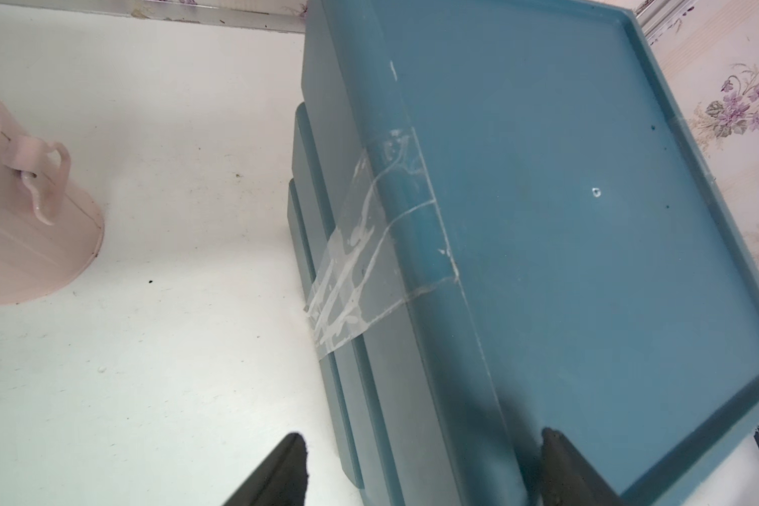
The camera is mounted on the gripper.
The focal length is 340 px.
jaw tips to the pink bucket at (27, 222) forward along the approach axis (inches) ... 4
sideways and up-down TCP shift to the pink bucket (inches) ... left: 9, then up: 1
